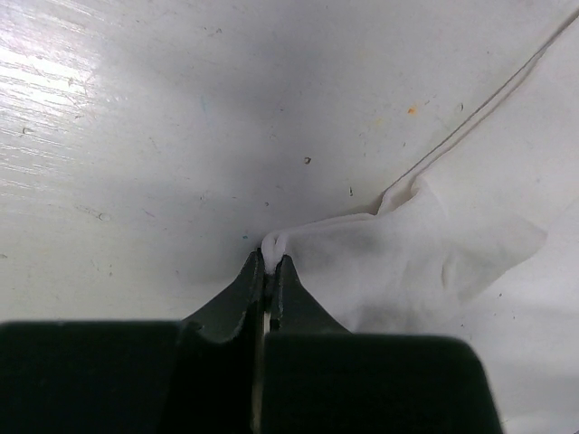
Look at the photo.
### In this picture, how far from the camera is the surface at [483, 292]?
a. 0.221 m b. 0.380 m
a. 0.221 m

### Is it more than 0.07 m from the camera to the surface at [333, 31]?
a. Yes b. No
a. Yes

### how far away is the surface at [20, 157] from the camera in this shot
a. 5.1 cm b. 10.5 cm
b. 10.5 cm

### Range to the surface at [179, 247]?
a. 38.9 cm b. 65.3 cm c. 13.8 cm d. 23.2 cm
c. 13.8 cm

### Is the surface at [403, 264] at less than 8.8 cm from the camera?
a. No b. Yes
a. No

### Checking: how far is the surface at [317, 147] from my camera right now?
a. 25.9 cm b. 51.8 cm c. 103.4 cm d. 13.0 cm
d. 13.0 cm

